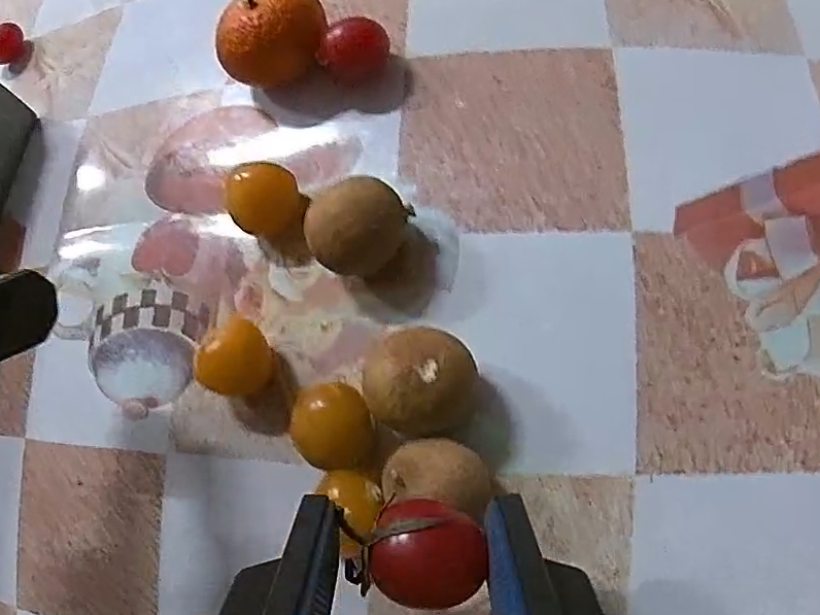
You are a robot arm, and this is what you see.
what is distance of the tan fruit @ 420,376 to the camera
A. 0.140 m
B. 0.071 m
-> A. 0.140 m
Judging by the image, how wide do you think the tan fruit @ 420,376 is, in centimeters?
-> 2.6 cm
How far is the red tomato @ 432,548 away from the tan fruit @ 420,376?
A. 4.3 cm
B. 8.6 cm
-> A. 4.3 cm
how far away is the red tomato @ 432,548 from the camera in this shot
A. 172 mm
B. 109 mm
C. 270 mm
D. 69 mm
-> B. 109 mm
